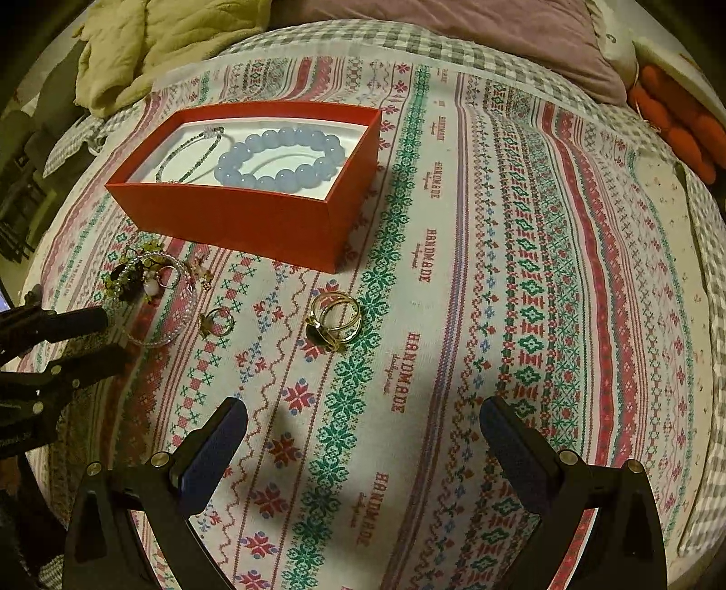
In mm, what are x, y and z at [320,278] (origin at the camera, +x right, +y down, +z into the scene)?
(-25, -23, 155)

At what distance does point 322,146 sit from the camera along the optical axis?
0.143m

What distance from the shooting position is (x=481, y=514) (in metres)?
0.105

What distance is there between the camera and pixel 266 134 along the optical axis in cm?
14.3

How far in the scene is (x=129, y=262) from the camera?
0.155 m

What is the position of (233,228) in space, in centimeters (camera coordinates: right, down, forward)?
(-7.3, -5.0, 13.8)

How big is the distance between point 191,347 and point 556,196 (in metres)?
0.290

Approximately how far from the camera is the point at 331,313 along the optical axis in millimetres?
147

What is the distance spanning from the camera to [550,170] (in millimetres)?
190

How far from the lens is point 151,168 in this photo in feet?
0.476

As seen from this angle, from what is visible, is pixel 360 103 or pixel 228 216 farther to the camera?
pixel 360 103

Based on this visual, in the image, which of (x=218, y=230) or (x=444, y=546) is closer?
(x=444, y=546)

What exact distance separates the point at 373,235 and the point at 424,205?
0.140 feet

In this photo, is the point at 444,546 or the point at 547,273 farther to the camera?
the point at 547,273

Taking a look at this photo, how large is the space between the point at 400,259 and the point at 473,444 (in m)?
0.107

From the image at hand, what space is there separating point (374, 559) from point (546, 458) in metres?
0.097

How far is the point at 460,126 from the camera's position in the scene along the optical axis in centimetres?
20.1

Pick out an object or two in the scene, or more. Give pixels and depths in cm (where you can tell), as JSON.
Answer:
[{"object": "blue bead bracelet", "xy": [282, 156]}, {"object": "small gold ring", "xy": [216, 321]}, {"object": "thin beaded bracelet", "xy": [193, 151]}, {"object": "checked bedspread", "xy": [363, 36]}, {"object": "red box", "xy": [254, 223], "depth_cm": 12.7}, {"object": "purple pillow", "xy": [477, 32]}]
